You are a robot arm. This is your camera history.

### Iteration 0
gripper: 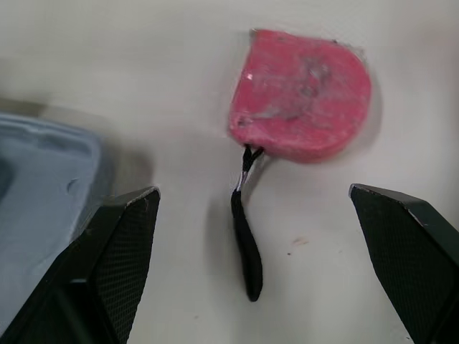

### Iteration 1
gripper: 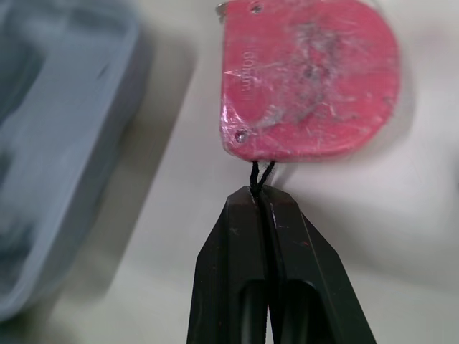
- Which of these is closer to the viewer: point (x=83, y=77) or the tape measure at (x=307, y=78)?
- The tape measure at (x=307, y=78)
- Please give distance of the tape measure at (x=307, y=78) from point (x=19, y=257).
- 4.8 inches
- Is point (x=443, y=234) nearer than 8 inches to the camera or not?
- Yes
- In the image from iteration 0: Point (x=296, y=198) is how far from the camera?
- 5.0 inches
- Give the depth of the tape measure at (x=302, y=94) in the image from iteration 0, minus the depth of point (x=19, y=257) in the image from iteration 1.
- 1.0 inches
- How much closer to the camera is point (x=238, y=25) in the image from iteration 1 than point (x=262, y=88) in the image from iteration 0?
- 1.7 inches
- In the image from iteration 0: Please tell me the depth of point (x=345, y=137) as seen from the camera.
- 4.7 inches
